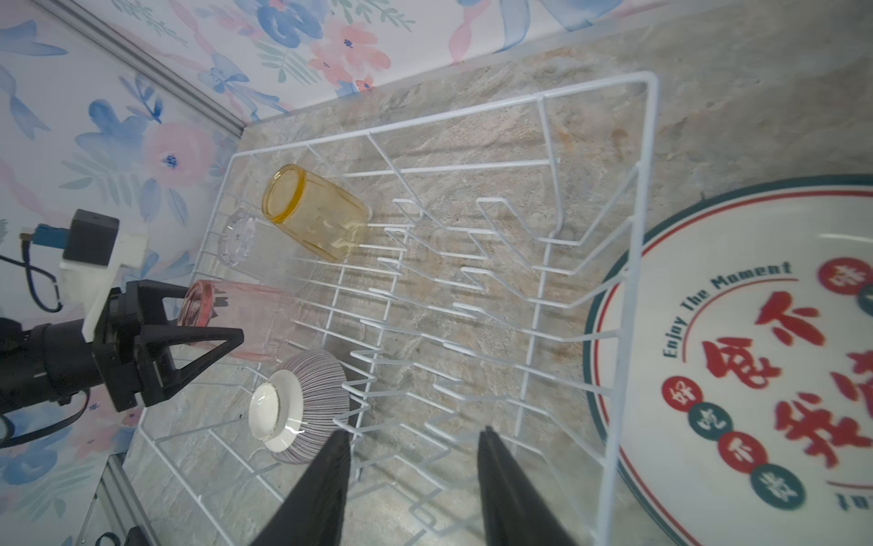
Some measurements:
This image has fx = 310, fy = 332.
how much distance between gripper fingers and the pink tumbler seen at <232, 305>
A. 1.424 metres B. 0.652 metres C. 0.299 metres
C
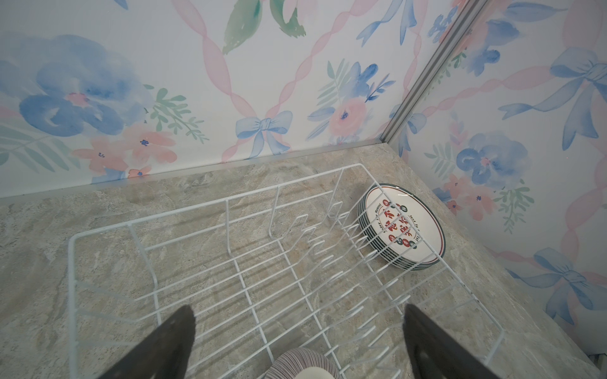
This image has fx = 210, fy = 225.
how much distance between gripper fingers and the dish rack seen at <266, 257>
A. 0.955 metres B. 0.537 metres C. 0.302 metres
C
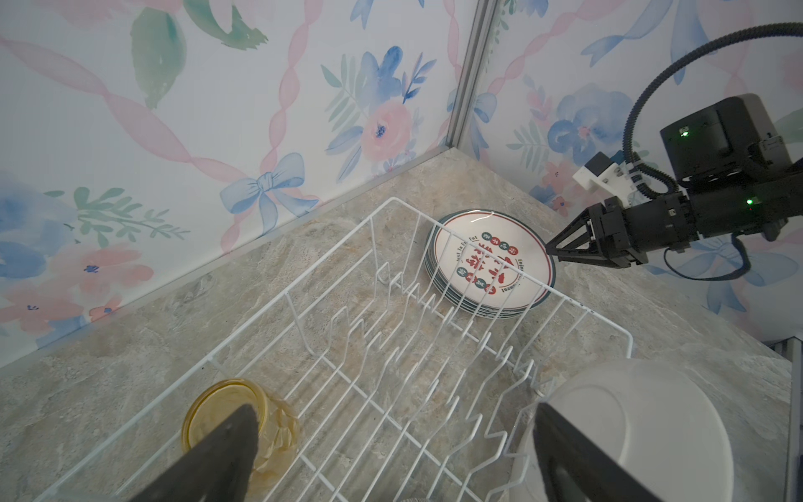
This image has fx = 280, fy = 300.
how much distance between gripper fingers and the dish rack seen at <414, 384>
A. 0.292 metres B. 0.535 metres
A
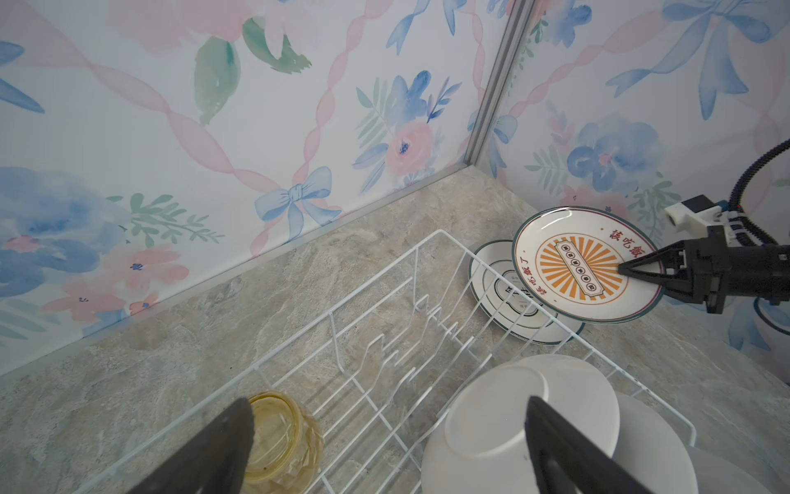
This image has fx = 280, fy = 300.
how much distance between gripper fingers and the rack seen at <377, 366>
A. 0.458 metres B. 0.307 metres
B
